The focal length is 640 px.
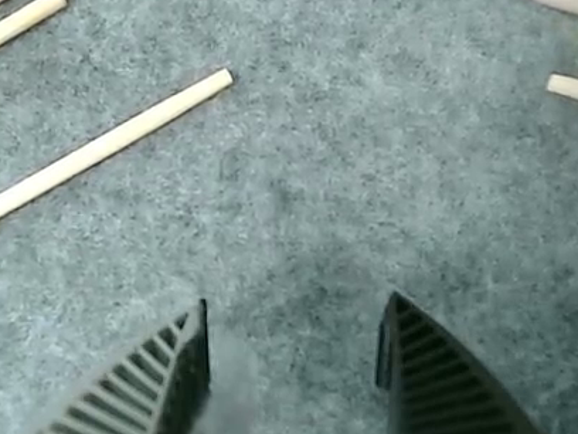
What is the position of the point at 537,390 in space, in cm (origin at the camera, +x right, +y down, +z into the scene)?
(5.2, 3.6, 13.9)

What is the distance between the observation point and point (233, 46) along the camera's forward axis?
6.65 inches

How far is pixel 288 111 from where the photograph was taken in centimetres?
16.5

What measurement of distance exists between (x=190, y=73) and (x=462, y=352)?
100 mm

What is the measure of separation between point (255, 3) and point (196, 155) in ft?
0.145

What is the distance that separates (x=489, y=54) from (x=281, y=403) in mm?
100

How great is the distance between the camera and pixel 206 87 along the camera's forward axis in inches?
6.45

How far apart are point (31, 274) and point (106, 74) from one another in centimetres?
5.5

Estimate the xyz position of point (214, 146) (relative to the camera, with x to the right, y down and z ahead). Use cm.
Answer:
(-1.9, -1.8, 16.4)

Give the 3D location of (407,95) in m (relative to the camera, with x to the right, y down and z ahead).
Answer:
(0.030, -0.031, 0.164)

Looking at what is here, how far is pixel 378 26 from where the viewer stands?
16.8 centimetres

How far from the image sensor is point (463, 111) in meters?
0.162

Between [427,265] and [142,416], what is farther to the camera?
[427,265]

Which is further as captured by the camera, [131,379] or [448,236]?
[448,236]

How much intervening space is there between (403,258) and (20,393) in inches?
3.88

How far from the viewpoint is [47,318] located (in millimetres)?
159

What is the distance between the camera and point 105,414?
0.094 m

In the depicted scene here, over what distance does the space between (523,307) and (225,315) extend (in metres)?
0.068

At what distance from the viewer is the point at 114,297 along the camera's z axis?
0.159 meters

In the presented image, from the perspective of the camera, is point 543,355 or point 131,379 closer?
point 131,379

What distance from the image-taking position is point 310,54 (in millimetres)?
167
